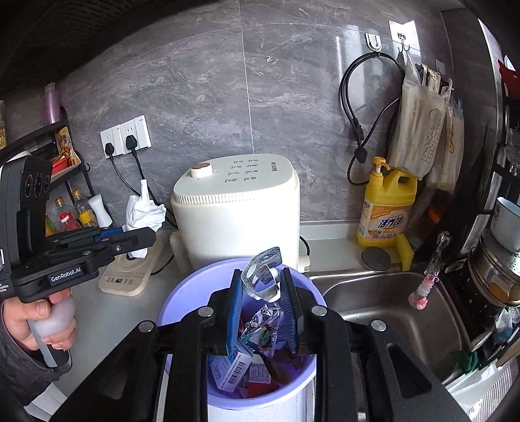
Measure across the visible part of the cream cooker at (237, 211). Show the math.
True size ~ 17.9 cm
Edges: (175, 211), (299, 211)
Size in the image = 299 - 175 = 124 px
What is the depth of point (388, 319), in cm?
43.9
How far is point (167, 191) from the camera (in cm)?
50.2
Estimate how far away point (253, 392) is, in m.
0.18
